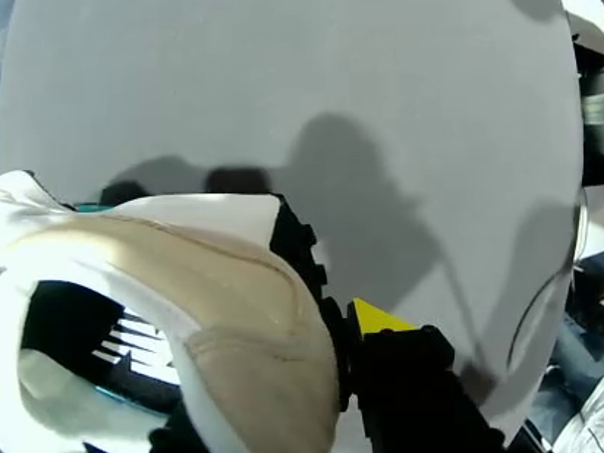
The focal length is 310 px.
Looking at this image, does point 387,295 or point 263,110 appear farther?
point 387,295

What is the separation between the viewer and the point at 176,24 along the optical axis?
29.6cm

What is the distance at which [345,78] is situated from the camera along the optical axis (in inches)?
12.38

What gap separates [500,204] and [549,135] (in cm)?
13.6

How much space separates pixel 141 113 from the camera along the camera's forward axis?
321mm

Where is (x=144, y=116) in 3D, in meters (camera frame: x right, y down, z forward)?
(-0.193, -0.124, 0.322)

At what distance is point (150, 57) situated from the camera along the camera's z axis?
305mm

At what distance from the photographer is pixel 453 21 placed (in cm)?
29.3

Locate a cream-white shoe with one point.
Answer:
(195, 345)

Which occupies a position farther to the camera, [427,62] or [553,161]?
[553,161]

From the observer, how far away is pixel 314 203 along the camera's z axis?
13.64 inches

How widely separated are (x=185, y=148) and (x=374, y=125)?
0.714 ft

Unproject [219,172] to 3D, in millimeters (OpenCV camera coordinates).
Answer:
(-94, -59, 338)

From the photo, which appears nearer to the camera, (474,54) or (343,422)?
(474,54)

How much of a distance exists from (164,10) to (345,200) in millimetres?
329

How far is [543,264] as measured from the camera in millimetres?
370

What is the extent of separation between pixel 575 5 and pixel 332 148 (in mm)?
892

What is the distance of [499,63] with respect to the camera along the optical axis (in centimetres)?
30.5
